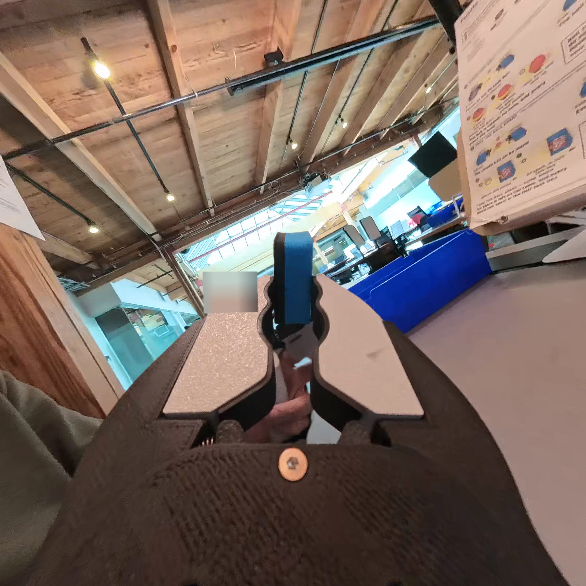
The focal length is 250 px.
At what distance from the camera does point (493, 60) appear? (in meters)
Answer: It's 0.41 metres away.
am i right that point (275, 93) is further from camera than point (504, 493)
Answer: Yep
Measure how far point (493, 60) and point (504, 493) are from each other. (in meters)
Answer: It's about 0.63 metres.
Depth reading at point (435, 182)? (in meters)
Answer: About 1.90 metres.
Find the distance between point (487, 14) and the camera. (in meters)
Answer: Roughly 0.43 metres.
